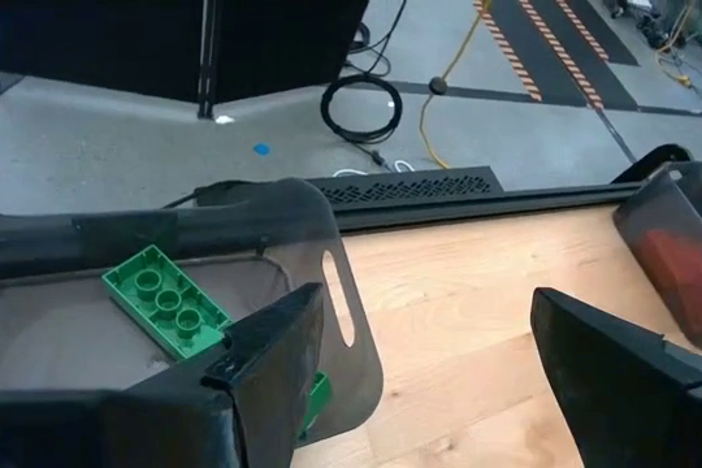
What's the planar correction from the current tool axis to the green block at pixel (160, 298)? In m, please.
0.142 m to the left and 0.058 m down
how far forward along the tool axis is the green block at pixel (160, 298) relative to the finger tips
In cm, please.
11.6 cm
